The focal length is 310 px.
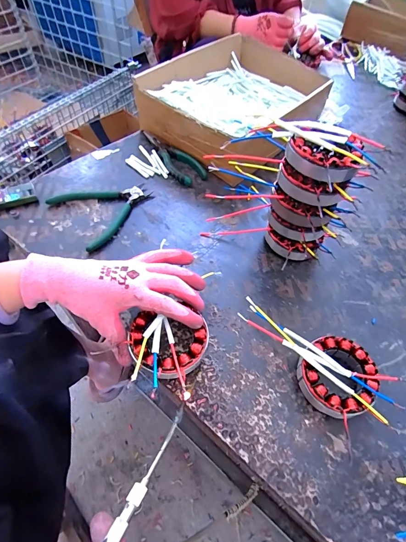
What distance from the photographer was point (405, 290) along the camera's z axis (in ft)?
1.399

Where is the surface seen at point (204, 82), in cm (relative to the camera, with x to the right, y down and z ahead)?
(0.8, -38.5, 65.4)

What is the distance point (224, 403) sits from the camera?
1.066ft

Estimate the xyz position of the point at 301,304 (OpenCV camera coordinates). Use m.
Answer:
(0.136, 0.047, 0.405)

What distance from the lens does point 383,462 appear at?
0.294m

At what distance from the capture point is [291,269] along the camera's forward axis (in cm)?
44.1

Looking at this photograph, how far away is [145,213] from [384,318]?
37.8 cm

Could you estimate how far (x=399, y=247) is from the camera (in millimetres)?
481

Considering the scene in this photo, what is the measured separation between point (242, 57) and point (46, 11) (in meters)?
1.044

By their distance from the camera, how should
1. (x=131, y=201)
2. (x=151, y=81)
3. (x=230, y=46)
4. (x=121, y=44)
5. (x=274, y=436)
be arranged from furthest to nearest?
1. (x=121, y=44)
2. (x=230, y=46)
3. (x=151, y=81)
4. (x=131, y=201)
5. (x=274, y=436)

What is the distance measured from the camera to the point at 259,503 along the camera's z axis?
0.587 m

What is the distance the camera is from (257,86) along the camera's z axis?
66.5 cm

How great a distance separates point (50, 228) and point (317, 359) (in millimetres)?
401

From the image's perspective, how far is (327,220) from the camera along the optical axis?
1.271ft

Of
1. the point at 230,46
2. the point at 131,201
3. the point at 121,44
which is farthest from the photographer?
the point at 121,44

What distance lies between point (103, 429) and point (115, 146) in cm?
68.3

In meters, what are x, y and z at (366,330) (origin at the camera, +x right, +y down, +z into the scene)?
(0.218, 0.080, 0.385)

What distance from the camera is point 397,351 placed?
0.369 meters

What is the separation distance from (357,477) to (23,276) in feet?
1.258

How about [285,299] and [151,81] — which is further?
[151,81]

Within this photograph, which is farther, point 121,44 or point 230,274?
point 121,44

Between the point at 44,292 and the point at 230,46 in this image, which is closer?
the point at 44,292

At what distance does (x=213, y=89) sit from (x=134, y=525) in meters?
0.967
